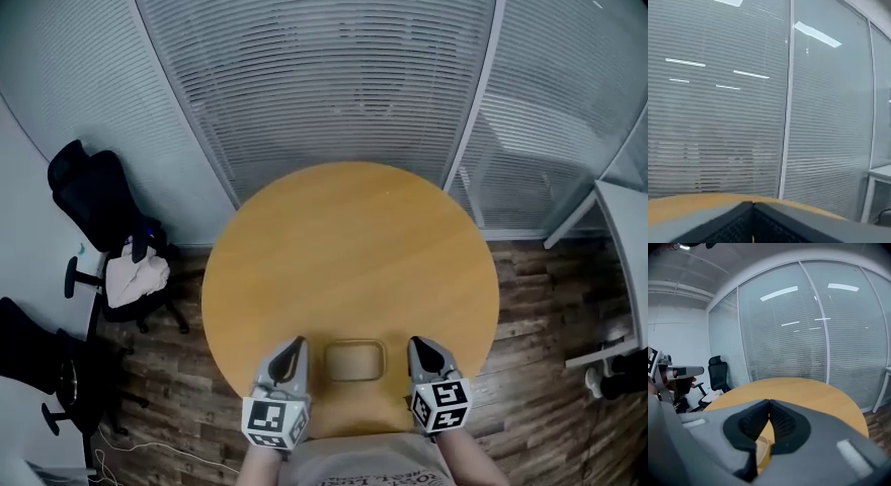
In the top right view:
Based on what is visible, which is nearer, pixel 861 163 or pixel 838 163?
pixel 838 163

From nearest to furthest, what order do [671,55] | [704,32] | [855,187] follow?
[671,55] → [704,32] → [855,187]

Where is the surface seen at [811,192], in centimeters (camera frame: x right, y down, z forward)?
(31.7, 52.5, 119.3)

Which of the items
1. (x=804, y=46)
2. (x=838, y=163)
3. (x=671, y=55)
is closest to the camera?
(x=671, y=55)

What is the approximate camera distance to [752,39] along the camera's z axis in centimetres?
94.8

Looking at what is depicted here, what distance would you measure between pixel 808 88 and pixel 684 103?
0.804 meters

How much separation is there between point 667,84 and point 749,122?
1.578 ft

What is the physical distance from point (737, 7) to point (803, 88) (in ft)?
2.216

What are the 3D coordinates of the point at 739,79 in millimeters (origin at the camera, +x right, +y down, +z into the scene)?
(-163, -235, 911)

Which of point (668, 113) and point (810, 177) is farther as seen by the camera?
point (810, 177)

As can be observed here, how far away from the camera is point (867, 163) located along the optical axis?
160.7cm

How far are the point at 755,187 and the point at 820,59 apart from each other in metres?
1.019

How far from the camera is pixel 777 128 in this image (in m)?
1.037

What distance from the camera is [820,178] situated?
1.236 m

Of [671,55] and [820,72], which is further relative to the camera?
[820,72]

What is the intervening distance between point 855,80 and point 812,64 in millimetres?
565

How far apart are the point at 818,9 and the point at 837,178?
1421 millimetres

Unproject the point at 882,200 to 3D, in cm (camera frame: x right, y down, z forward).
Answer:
(147.4, 100.3, 187.1)

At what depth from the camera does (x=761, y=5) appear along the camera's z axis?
0.978 metres

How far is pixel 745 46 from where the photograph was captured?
0.926 m

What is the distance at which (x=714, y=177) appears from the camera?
2.752 ft

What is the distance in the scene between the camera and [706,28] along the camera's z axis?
809 mm

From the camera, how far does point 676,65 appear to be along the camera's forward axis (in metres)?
0.738
